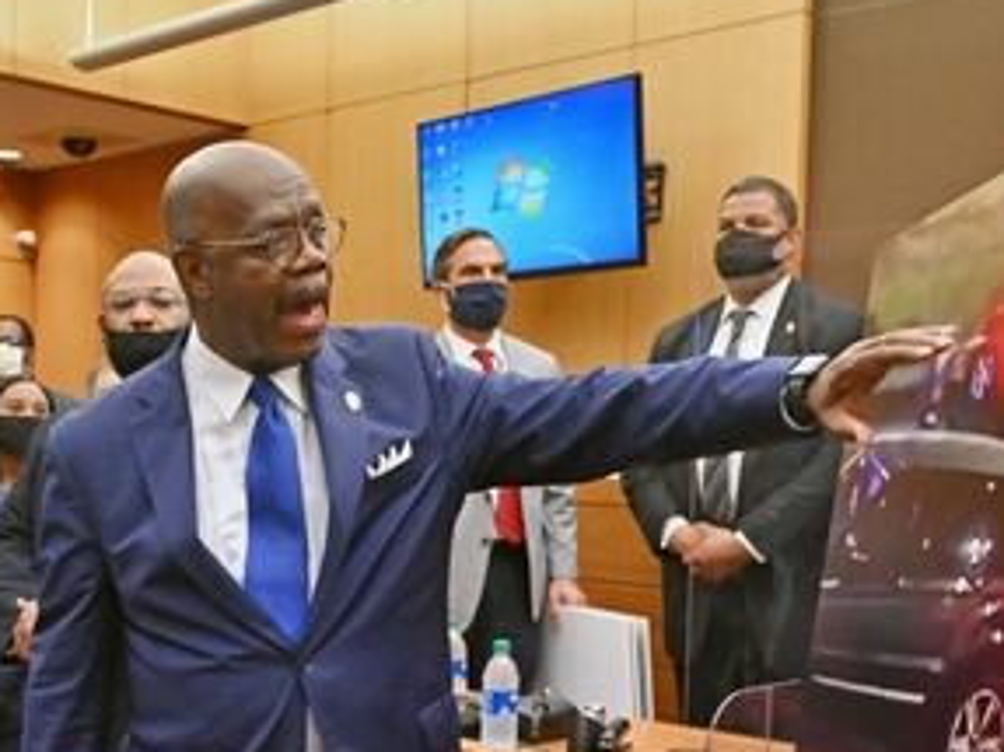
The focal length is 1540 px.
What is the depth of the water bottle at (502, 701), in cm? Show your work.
Endpoints: (502, 638), (498, 749)
Physical size ~ 17.9 cm
Apparent size = sqrt((502 - 498)**2 + (749 - 638)**2) = 111 px
Depth = focal length * physical size / apparent size = 1540 * 17.9 / 111 = 248.3 cm
